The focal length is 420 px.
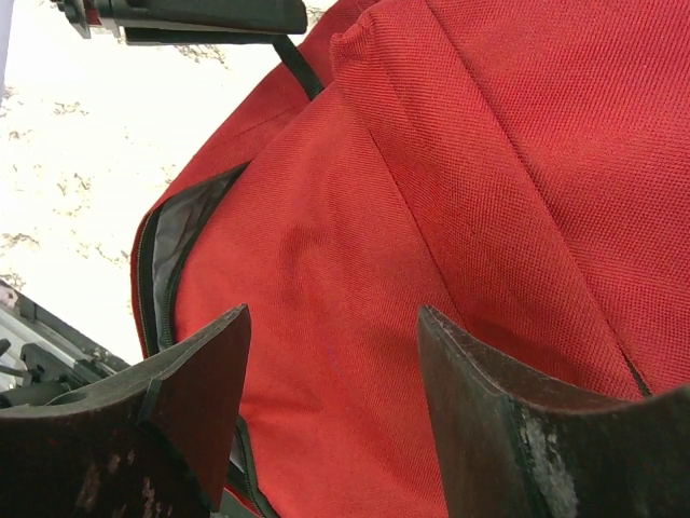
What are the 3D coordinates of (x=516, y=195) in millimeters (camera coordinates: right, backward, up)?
(57, -141, 22)

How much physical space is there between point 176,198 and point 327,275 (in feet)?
0.324

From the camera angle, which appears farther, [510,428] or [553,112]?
[553,112]

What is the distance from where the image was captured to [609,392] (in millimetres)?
132

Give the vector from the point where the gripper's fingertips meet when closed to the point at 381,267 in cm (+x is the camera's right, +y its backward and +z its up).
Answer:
(2.1, -5.0, 1.7)

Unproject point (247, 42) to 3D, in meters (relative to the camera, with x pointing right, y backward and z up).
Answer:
(-0.053, -0.221, 0.116)

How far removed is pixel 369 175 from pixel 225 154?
3.65 inches

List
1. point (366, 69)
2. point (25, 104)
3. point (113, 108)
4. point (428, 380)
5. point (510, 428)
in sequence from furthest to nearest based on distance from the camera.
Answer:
point (25, 104), point (113, 108), point (366, 69), point (428, 380), point (510, 428)

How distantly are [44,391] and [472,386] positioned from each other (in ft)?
1.581

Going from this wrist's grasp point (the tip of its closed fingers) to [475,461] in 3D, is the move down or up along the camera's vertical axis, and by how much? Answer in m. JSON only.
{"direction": "down", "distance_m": 0.020}

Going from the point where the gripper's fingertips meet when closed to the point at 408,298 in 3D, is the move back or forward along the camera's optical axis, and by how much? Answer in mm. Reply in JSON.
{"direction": "forward", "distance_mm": 42}

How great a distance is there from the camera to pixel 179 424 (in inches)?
3.51

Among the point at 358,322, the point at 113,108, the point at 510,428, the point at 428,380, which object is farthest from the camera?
the point at 113,108

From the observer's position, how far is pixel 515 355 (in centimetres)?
16.4

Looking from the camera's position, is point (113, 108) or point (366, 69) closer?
point (366, 69)

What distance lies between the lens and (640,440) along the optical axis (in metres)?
0.040

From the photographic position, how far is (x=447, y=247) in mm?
172

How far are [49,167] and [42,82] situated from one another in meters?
0.098

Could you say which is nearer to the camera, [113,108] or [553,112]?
[553,112]

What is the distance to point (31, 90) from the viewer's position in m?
0.482

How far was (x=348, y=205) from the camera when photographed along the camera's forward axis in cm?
20.8

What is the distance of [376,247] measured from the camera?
7.87 inches

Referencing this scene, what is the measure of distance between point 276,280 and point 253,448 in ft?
0.363

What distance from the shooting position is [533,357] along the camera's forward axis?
156 mm

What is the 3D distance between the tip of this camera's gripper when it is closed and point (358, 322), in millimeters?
59

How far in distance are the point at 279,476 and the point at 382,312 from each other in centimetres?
12.7

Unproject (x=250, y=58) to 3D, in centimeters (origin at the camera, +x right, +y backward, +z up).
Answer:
(-7.8, -33.6, 16.3)
